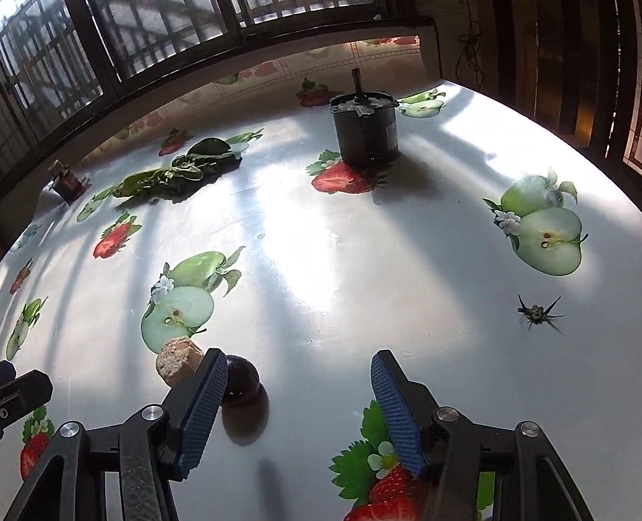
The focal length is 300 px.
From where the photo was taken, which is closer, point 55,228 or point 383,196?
point 383,196

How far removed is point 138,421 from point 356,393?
0.319 ft

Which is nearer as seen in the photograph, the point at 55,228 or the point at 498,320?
the point at 498,320

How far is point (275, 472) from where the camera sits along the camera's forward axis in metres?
0.109

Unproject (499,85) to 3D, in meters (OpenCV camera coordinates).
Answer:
(0.757, -0.735, 0.930)

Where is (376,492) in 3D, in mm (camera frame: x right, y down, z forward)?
(25, 96, 96)

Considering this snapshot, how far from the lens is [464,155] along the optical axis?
25.0cm

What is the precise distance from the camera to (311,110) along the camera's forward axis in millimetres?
416

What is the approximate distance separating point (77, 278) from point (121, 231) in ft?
0.255

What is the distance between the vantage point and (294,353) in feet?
0.500

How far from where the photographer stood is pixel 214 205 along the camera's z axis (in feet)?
0.899

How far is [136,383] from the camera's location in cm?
15.2

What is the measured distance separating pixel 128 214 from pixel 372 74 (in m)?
0.435

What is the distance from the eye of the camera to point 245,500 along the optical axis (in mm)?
100

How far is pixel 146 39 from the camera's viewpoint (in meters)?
0.861

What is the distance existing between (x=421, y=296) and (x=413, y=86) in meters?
0.401

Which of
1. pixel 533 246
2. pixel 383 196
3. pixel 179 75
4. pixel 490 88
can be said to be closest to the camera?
pixel 533 246
